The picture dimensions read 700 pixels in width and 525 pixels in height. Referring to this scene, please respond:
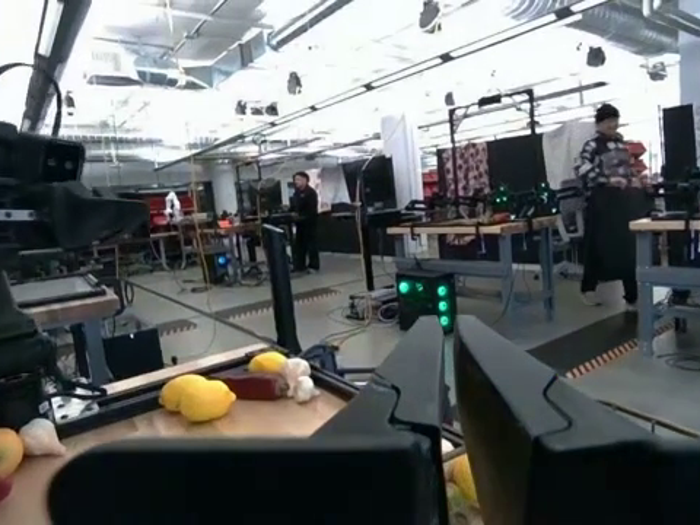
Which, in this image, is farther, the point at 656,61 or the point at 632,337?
the point at 656,61

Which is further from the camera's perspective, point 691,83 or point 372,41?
point 372,41

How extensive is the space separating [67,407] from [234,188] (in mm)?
5047

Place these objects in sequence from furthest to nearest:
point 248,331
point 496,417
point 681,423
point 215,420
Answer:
point 248,331 > point 681,423 > point 215,420 > point 496,417

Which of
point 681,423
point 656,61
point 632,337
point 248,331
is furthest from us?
point 656,61

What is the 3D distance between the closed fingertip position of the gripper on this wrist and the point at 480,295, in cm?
439.9

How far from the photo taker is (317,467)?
3.5 centimetres

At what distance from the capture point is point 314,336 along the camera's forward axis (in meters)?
3.931

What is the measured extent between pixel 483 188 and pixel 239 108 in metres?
2.972

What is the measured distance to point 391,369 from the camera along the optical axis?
79 millimetres

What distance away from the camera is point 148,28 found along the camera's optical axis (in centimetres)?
467.6

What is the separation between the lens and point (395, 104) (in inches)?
213.81

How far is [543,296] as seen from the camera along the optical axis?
12.548 feet

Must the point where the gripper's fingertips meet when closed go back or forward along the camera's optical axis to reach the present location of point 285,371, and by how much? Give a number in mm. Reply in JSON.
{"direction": "forward", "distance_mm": 619}

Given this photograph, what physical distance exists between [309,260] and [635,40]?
162.52 inches

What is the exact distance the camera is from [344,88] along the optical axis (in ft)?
17.909

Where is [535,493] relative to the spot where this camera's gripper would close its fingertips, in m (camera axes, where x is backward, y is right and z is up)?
(0.050, 0.003, -0.011)

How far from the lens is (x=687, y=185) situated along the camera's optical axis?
8.988ft

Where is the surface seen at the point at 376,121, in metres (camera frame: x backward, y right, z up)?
(-5.507, 0.321, 1.638)

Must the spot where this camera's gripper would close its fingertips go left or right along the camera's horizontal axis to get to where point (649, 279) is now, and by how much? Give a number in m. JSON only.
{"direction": "right", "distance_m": 1.822}

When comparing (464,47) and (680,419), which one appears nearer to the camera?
(680,419)

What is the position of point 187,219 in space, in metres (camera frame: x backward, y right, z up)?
(-5.493, -1.806, 0.483)

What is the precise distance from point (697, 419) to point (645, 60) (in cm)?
416.4

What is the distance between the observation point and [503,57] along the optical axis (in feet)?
16.568

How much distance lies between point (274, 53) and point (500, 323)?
11.905 feet

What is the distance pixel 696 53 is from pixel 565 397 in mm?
5653

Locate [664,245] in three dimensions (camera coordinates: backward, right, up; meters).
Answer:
(-2.790, 1.968, 0.105)
